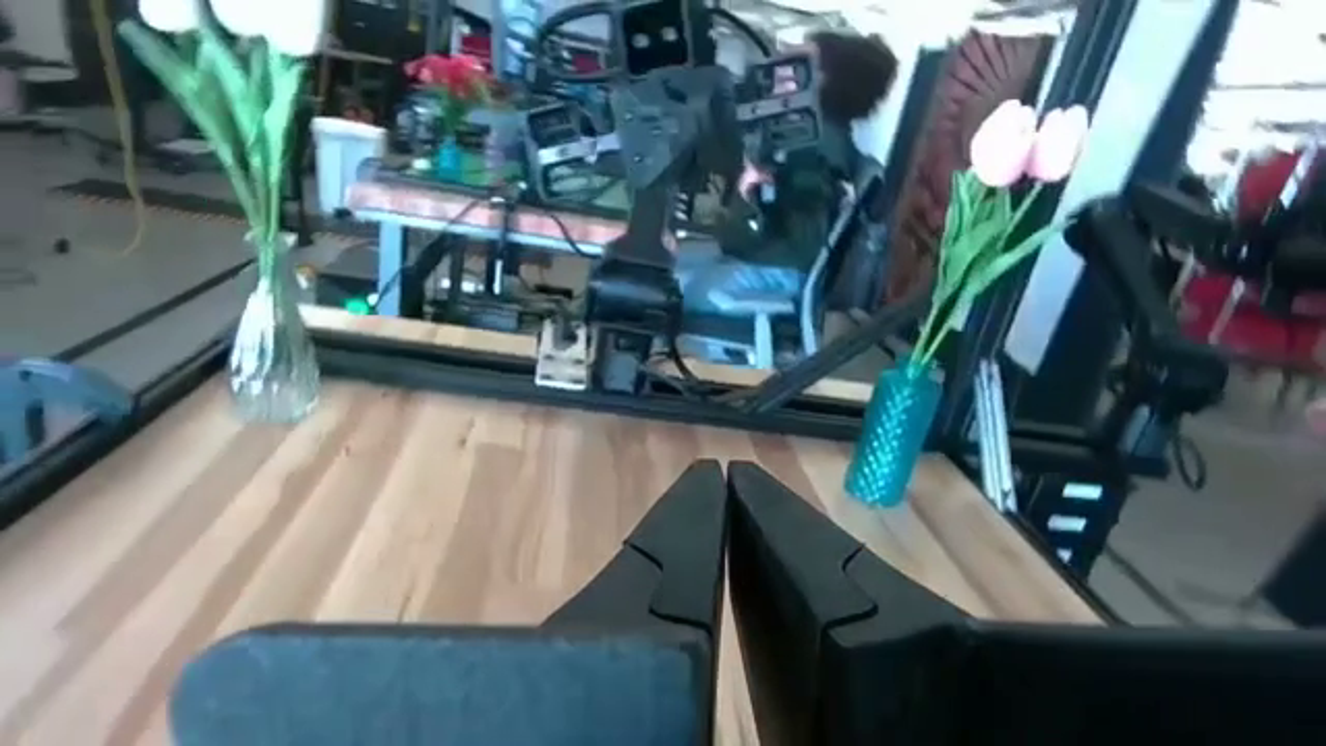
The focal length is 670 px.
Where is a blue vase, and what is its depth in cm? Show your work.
Pixel: (908, 390)
Edges: (870, 505), (917, 363)
Size in the image = √((917 - 870)² + (505 - 363)²) = 150 px
Real size ≈ 13.3 cm
Depth = focal length · real size / size in the image = 670 · 13.3 / 150 = 59.4 cm
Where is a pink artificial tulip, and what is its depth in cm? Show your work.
Pixel: (1005, 135)
Edges: (976, 134), (1031, 152)
Size in the image = √((1031 - 976)² + (152 - 134)²) = 58 px
Real size ≈ 3.8 cm
Depth = focal length · real size / size in the image = 670 · 3.8 / 58 = 43.9 cm
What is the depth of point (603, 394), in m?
0.674
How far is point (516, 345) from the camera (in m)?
0.790
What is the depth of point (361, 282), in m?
2.066
